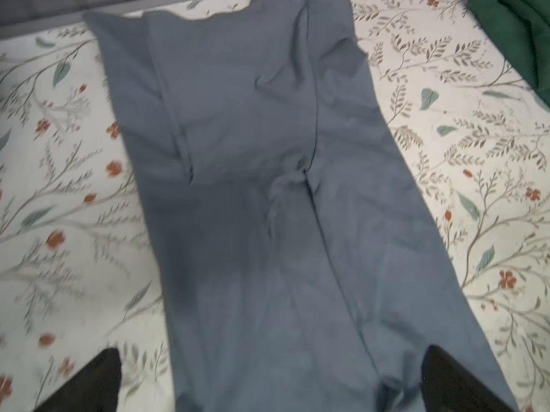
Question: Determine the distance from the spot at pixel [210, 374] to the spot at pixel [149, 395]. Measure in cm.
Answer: 4.6cm.

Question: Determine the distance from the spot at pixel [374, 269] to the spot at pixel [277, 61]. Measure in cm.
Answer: 22.5cm.

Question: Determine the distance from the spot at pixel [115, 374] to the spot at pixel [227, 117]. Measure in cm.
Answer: 24.7cm.

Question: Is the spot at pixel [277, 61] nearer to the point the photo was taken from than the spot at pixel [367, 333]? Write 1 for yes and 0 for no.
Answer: 0

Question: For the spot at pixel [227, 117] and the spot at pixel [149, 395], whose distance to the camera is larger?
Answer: The spot at pixel [227, 117].

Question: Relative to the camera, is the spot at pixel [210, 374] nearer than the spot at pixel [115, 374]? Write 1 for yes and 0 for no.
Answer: 0

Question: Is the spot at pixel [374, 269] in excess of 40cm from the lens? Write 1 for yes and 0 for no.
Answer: 0

